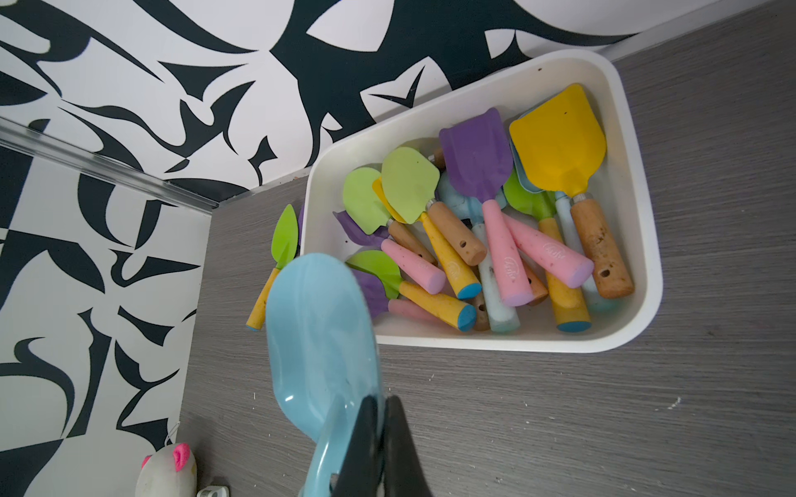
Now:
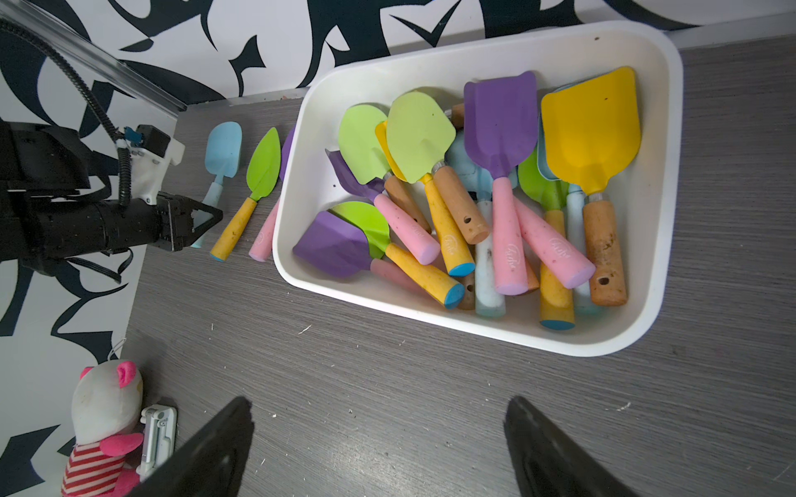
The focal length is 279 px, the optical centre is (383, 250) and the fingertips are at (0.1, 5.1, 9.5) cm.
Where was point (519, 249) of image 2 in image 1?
[516, 260]
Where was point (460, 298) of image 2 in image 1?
[473, 319]
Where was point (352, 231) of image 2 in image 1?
[367, 278]
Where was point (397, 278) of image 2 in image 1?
[414, 312]
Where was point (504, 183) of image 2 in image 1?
[492, 204]
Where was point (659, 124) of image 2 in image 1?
[615, 124]
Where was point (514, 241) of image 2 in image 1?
[509, 254]
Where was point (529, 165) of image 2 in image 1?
[512, 184]
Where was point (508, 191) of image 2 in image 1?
[496, 210]
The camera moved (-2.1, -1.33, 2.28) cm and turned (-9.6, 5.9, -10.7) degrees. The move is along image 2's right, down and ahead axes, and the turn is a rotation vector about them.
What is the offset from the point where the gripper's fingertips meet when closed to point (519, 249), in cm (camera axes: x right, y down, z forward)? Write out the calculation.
Same point in image 1: (516, 260)
Lens distortion: small
With the camera's turn undone = (516, 260) rotated by (9.6, -5.9, 10.7) degrees = (483, 235)
Shift in x = 483 - 519 = -36 px
Pixels from centre = 483 - 383 = 100 px
Depth = (focal length · move right - pixels from centre · move ahead) / shift = (279 · (-2.1) - 100 · 2.28) / (-36) = (-585.9 - 228) / (-36) = -813.9 / (-36) = 22.6 cm
Right of the camera = (x - centre x) · depth / focal length = (519 - 383) · 22.6 / 279 = 11.0 cm
Down from the camera = (y - centre y) · depth / focal length = (249 - 250) · 22.6 / 279 = -0.1 cm
From the fingertips = (right, down, depth) - fingertips = (11.0, -0.1, 22.6) - (0.1, 5.1, 9.5) = (10.9, -5.2, 13.1) cm
Would closing now pinch that exact spot? no
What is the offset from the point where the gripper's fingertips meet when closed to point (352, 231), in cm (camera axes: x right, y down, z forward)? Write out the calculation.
Same point in image 1: (367, 278)
Lens distortion: small, but non-square pixels can throw off triangulation
Depth by eye ≈ 35.2 cm
Right of the camera = (x - centre x) · depth / focal length = (352 - 383) · 35.2 / 279 = -3.9 cm
Down from the camera = (y - centre y) · depth / focal length = (231 - 250) · 35.2 / 279 = -2.4 cm
From the fingertips = (right, down, depth) - fingertips = (-3.9, -2.4, 35.2) - (0.1, 5.1, 9.5) = (-4.0, -7.5, 25.7) cm
Would closing now pinch that exact spot? no
